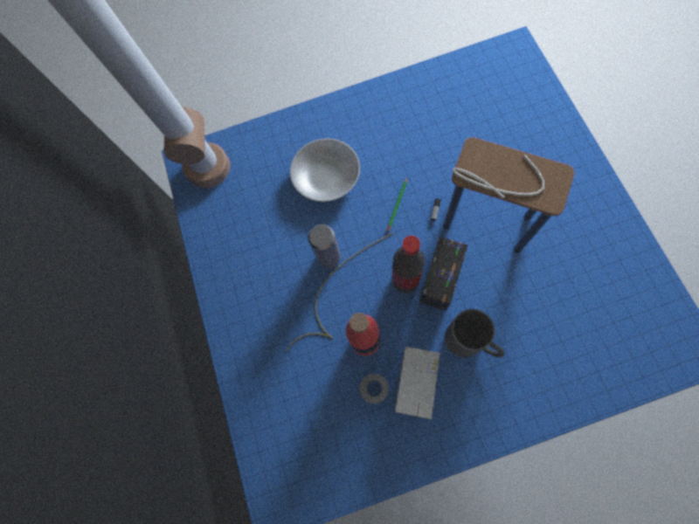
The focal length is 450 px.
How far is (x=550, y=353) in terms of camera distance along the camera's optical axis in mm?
915

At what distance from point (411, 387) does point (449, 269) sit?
24.2 centimetres

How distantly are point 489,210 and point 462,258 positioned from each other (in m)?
0.173

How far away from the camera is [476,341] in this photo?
929mm

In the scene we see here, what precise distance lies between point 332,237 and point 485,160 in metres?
0.315

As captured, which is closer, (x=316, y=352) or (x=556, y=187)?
(x=556, y=187)

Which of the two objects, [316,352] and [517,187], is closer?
[517,187]

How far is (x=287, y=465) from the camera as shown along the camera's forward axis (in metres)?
0.889

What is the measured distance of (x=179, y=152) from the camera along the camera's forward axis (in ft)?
3.110

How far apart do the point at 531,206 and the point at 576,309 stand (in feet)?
0.955

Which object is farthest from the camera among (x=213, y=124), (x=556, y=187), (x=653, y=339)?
(x=213, y=124)

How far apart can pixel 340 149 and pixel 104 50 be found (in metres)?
0.519

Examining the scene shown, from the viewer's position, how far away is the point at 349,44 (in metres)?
2.069

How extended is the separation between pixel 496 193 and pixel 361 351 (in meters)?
0.381

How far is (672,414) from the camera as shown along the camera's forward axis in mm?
1510

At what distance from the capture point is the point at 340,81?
2012mm

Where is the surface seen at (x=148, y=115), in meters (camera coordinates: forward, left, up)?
(0.854, 0.377, 0.275)

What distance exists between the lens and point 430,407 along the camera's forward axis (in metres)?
0.830

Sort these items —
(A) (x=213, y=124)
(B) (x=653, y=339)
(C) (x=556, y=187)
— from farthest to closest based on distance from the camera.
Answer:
(A) (x=213, y=124) → (B) (x=653, y=339) → (C) (x=556, y=187)

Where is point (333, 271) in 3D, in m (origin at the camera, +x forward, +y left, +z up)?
(1.000, 0.036, -0.020)

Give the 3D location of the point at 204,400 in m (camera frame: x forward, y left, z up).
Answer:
(1.062, 0.340, -0.323)

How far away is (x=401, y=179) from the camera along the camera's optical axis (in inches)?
41.61
